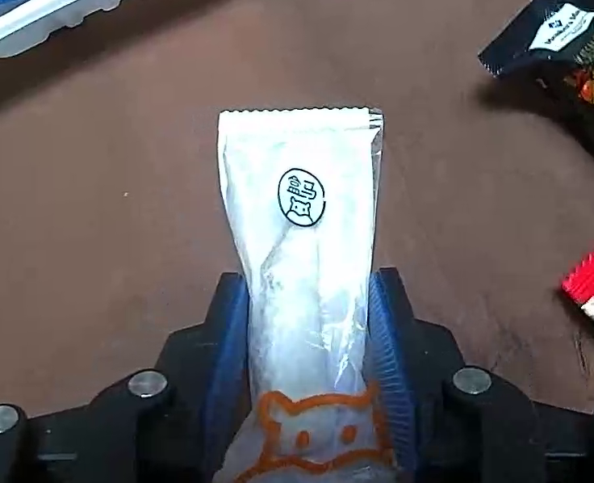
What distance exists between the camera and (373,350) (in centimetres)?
10.3

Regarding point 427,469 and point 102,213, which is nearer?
point 427,469

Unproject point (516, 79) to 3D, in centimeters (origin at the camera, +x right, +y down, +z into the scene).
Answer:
(7.4, -5.2, 14.8)

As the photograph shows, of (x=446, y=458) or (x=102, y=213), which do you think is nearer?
(x=446, y=458)

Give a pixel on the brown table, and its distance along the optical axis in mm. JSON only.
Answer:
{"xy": [1, 211], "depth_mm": 151}

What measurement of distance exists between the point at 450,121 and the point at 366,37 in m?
0.042

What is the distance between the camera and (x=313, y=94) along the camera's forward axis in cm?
15.3

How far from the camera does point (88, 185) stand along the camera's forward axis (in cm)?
15.1

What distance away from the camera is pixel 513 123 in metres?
0.145

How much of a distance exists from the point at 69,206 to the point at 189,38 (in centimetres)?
7.2

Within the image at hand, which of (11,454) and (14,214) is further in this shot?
(14,214)

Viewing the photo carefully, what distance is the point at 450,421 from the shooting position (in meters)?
0.075

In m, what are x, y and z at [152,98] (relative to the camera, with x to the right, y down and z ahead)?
(-0.049, -0.047, 0.158)

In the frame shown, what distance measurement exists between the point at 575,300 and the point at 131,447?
0.396ft

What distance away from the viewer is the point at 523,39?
13.0cm

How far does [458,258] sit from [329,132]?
55mm

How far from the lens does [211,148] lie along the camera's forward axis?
151 millimetres

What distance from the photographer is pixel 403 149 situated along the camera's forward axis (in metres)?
0.146
